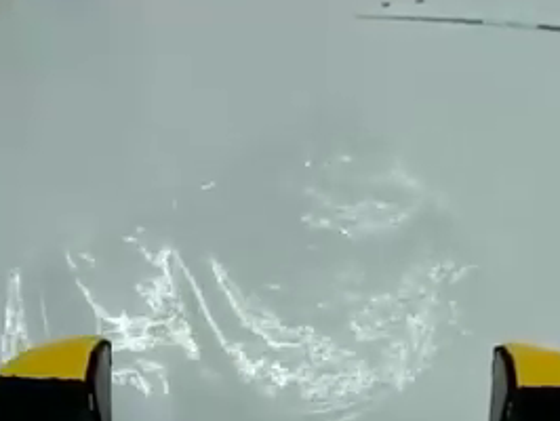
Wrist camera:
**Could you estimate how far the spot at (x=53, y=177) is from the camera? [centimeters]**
Somewhere near 32.4 cm.

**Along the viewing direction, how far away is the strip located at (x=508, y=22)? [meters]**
Roughly 0.344 m.

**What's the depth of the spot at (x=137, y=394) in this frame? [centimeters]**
Its depth is about 18.8 cm.

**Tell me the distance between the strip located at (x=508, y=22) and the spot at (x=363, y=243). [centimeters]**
Somewhere around 27.8 cm.

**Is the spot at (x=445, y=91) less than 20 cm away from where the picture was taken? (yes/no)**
no

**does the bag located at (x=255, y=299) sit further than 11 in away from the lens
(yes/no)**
no

